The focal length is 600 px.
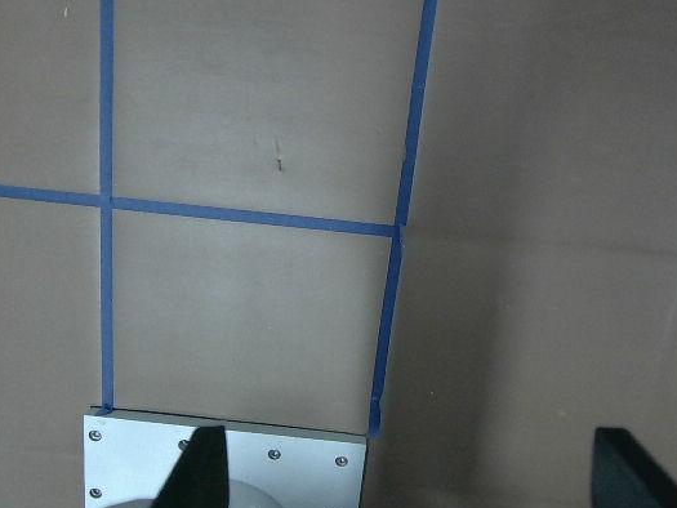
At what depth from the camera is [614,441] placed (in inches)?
5.31

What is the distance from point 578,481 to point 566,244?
22.7 centimetres

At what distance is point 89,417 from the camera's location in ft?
1.76

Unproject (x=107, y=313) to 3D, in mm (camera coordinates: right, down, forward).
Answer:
(-198, 51, 517)

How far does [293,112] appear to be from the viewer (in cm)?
46.7

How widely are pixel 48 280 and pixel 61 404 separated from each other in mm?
117

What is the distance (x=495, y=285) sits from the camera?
1.638ft

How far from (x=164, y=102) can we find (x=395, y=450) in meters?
0.36

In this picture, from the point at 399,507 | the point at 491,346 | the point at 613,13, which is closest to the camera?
the point at 613,13

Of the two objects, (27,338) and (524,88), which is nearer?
(524,88)

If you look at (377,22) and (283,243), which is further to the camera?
(283,243)

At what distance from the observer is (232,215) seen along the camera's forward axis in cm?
49.0

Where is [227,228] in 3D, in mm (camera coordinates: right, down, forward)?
(-91, -21, 494)

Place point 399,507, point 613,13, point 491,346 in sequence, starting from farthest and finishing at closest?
1. point 399,507
2. point 491,346
3. point 613,13

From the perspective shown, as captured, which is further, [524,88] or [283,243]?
[283,243]

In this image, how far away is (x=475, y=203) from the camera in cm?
48.2

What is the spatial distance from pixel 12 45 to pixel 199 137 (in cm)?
15.6

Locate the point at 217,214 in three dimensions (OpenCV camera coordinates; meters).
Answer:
(-0.099, -0.032, 0.489)

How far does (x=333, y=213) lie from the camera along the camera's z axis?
488 millimetres

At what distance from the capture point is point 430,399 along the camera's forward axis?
20.84 inches

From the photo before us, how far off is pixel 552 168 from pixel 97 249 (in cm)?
37.8

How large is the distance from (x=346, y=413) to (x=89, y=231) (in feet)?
0.88

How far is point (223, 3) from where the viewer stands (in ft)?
1.47
